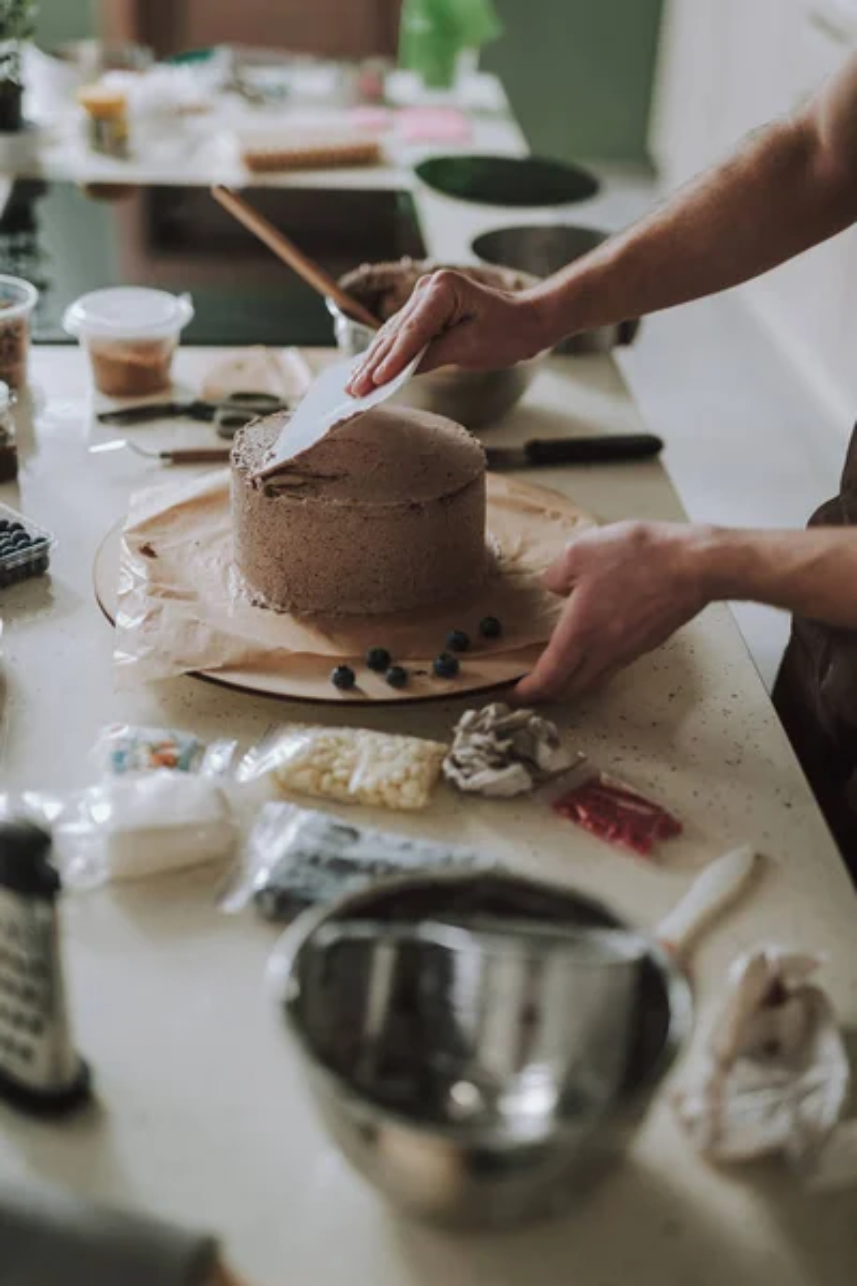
**Which is nearer to the camera, would you say: the stainless steel bowl @ (414,1085) or the chocolate cake @ (363,515)?**
The stainless steel bowl

**Looking at the stainless steel bowl @ (414,1085), how wide is it?**
0.7 ft

**Looking at the picture, what's the actual width of the chocolate cake @ (363,515)?**
0.6 ft

